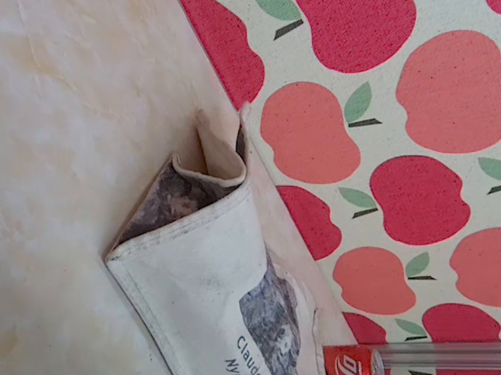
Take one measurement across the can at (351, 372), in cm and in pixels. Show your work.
Actual size ≈ 7.5 cm
Edges: (326, 372), (385, 372)
Size in the image = 385 − 326 = 59 px
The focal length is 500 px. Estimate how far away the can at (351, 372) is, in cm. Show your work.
Depth = focal length × actual size ÷ size in the image = 500 × 7.5 ÷ 59 = 63.6 cm
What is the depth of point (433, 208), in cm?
79.8
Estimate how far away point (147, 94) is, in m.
0.53
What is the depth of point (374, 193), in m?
0.81
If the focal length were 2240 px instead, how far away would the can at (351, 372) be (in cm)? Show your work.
Depth = focal length × actual size ÷ size in the image = 2240 × 7.5 ÷ 59 = 284.7 cm
